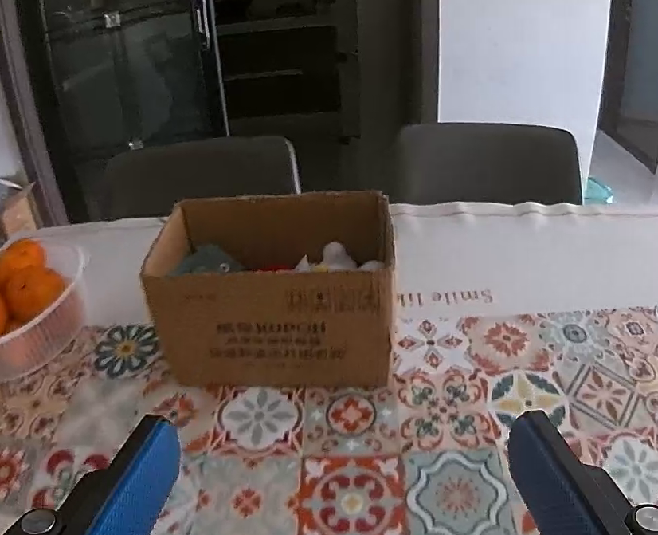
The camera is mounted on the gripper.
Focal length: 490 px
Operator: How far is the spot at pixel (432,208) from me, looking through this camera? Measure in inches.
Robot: Somewhere near 31.9in.
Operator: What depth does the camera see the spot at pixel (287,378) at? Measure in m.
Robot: 0.492m or so.
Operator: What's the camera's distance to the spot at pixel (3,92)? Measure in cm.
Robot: 147.9cm from the camera.
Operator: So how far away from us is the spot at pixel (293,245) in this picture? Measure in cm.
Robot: Roughly 56.5cm from the viewpoint.
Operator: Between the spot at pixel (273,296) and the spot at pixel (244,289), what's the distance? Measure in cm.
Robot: 2.6cm
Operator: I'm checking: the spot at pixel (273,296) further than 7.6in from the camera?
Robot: Yes.
